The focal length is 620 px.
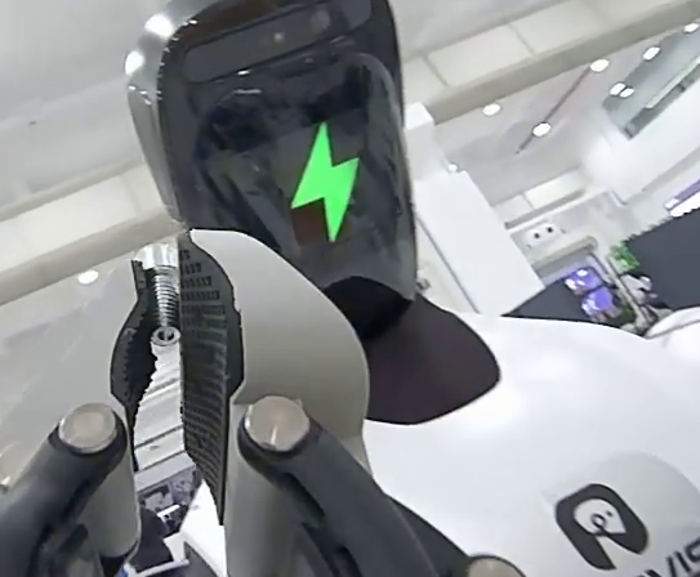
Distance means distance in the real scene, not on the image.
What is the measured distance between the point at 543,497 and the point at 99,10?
4256 mm

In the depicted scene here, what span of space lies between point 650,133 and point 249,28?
7.831m

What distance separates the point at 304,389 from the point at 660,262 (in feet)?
15.380

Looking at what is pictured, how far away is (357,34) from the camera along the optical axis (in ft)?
1.131

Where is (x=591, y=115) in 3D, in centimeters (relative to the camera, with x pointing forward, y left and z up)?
(755.5, -263.2, 194.5)

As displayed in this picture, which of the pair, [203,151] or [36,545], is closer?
[36,545]

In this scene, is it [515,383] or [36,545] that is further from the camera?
[515,383]

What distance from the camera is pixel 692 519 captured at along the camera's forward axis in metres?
0.279

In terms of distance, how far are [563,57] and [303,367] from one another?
658.6 centimetres

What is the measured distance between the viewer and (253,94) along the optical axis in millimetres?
324

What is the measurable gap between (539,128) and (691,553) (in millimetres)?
7585

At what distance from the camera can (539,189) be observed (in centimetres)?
726.7

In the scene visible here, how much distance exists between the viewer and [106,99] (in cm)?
431.3

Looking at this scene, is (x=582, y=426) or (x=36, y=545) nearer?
(x=36, y=545)

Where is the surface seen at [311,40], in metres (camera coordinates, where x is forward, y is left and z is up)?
(0.332, 0.024, 0.133)

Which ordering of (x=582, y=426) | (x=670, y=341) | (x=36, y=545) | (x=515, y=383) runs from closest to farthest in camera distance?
(x=36, y=545)
(x=582, y=426)
(x=515, y=383)
(x=670, y=341)

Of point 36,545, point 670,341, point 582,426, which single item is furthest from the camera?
point 670,341

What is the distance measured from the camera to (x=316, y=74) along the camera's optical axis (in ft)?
1.104

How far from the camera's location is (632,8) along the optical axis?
608.5cm

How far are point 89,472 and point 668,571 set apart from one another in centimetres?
26.0

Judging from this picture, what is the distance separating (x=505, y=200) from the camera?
7240 mm

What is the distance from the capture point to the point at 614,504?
0.910ft

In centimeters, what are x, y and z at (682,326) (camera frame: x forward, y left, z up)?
(44.7, -21.1, -2.6)
